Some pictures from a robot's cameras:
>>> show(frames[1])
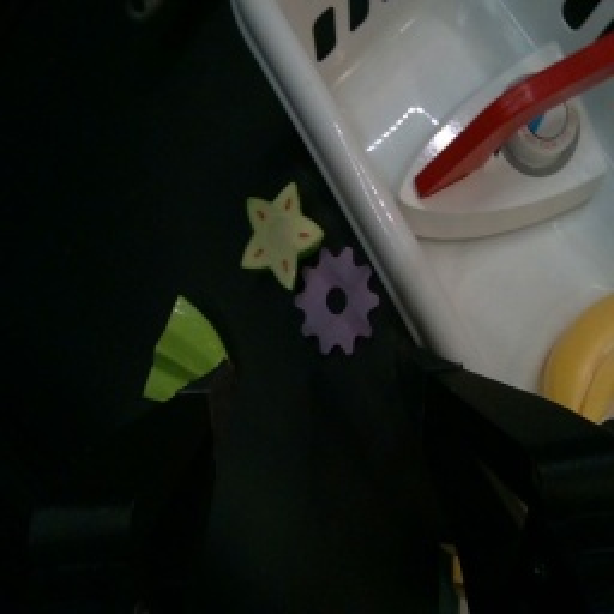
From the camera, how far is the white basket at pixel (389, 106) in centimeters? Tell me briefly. Roughly 25.2 centimetres from the viewpoint.
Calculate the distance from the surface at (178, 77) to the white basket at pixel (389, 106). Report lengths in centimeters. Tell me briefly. Looks like 15.3 centimetres.
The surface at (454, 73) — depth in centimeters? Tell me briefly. Approximately 25.1 centimetres.
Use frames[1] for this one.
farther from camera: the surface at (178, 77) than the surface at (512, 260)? Yep
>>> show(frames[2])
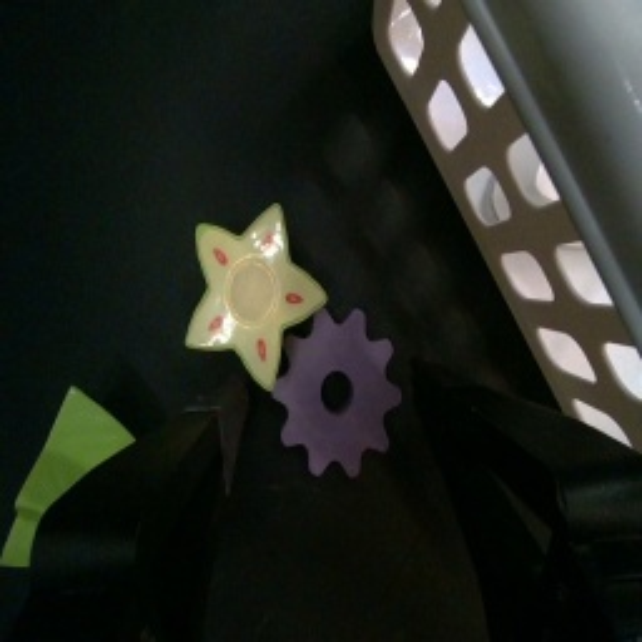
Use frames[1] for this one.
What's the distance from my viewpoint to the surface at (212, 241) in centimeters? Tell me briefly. It's about 25.9 centimetres away.
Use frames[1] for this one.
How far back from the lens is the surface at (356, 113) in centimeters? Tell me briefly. 25.5 centimetres from the camera.
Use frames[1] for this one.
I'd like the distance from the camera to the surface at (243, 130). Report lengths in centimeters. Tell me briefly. Estimated at 26.2 centimetres.
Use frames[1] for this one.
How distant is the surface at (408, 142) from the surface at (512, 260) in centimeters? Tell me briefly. My estimate is 8.7 centimetres.
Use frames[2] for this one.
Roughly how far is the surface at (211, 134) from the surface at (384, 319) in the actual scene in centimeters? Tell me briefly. Approximately 9.4 centimetres.
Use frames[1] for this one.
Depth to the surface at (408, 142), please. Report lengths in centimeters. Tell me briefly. 25.0 centimetres, roughly.
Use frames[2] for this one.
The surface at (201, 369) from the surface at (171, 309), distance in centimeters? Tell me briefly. They're about 2.2 centimetres apart.
